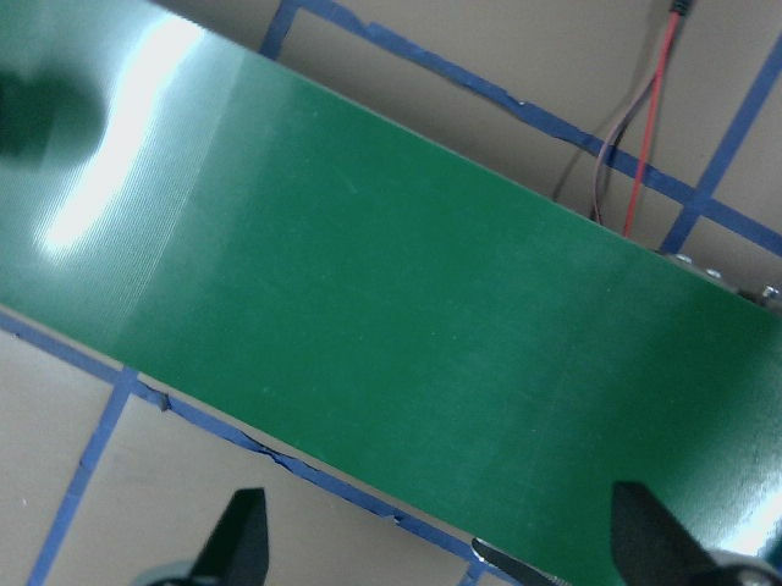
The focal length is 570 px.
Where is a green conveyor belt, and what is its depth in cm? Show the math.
Pixel: (213, 220)
Edges: (300, 447), (446, 151)
Apparent span = √((446 - 300)² + (447 - 151)²) = 330 px
True span ≈ 14.4 cm
Distance from the camera = focal length · true span / apparent span = 570 · 14.4 / 330 = 24.9 cm
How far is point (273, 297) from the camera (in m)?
0.25
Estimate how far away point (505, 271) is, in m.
0.24
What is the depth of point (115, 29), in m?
0.23
